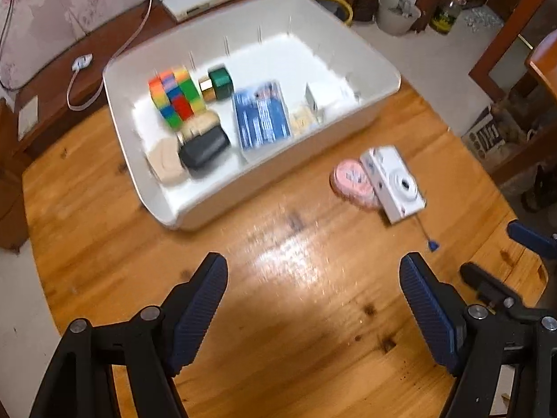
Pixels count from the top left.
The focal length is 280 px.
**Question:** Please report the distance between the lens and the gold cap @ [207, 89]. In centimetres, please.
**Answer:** 31.3 centimetres

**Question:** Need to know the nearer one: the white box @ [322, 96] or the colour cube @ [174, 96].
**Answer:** the colour cube

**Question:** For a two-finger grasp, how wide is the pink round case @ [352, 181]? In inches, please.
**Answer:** 1.5 inches

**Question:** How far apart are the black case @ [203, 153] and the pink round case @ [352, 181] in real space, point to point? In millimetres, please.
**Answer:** 162 millimetres

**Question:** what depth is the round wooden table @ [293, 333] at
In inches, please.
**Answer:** 9.8 inches

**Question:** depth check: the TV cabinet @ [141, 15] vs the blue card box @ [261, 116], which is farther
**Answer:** the TV cabinet

